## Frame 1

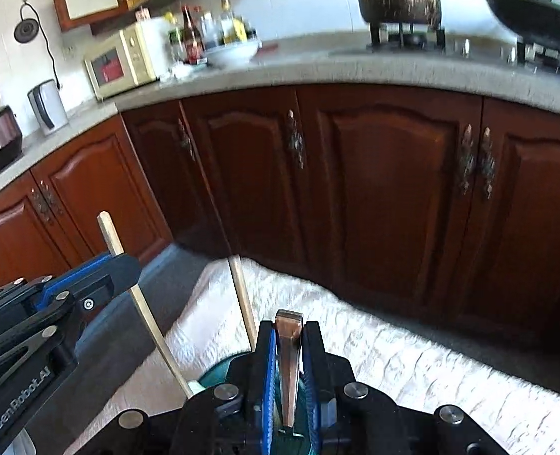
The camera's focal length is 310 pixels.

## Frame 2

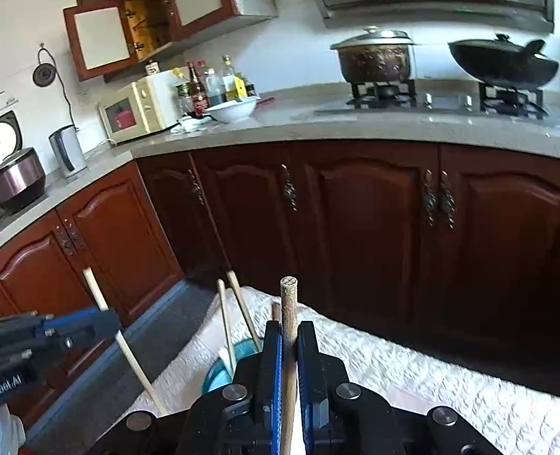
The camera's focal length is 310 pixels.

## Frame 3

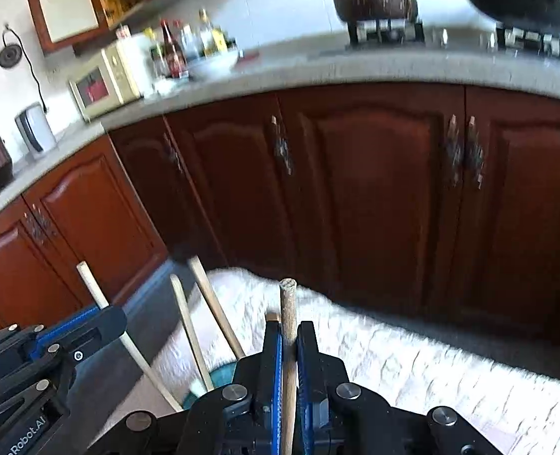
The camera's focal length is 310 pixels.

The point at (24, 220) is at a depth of 79.6 centimetres.
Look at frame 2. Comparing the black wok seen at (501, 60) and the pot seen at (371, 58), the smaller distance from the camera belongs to the black wok.
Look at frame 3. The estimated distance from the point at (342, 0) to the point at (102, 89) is 110.7 centimetres.
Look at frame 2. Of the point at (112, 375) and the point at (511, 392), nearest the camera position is the point at (511, 392).
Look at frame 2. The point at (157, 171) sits 119.0 centimetres from the camera.
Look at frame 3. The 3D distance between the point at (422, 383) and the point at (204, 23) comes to 124.2 centimetres.
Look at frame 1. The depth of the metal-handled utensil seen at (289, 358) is 11.0 centimetres.
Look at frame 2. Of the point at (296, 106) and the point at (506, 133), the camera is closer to the point at (506, 133).
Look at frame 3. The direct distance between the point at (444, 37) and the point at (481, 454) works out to 69.6 centimetres.
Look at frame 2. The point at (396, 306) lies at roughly 89.3 centimetres from the camera.
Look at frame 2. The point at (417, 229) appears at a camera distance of 73.0 centimetres.
